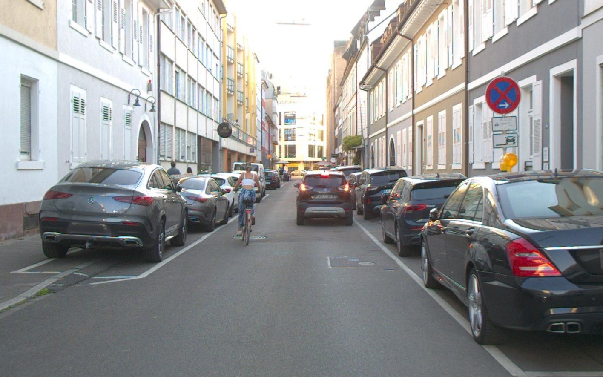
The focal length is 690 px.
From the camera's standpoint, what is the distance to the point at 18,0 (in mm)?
14596

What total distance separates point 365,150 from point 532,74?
44269mm

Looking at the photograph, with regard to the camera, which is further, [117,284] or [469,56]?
[469,56]

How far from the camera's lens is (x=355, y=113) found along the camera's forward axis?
71810 millimetres

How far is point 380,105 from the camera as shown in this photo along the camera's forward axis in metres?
49.5

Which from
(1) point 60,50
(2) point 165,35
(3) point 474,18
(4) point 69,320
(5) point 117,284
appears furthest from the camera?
(2) point 165,35

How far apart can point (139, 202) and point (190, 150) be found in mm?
26018

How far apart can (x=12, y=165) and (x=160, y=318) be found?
27.4ft

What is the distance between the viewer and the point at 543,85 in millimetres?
15649

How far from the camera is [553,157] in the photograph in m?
15.2

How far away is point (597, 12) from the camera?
12701 mm

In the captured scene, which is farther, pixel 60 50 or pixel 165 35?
pixel 165 35

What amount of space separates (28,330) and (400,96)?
108 feet

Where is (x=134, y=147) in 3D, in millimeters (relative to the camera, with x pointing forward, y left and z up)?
(24233, 5848, 1384)

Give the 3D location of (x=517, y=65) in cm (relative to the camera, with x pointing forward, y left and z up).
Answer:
(1740, -551, 298)

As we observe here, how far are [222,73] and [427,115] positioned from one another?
27.0 m

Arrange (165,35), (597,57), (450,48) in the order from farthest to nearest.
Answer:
1. (165,35)
2. (450,48)
3. (597,57)

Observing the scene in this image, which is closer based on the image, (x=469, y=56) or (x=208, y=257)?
(x=208, y=257)

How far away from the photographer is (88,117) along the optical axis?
19.3 meters

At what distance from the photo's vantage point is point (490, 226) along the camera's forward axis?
20.7 ft

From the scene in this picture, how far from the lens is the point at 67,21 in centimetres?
1764

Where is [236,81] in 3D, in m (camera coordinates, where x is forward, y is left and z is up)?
(63.47, 5.95, 9.40)

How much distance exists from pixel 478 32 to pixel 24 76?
13728 mm
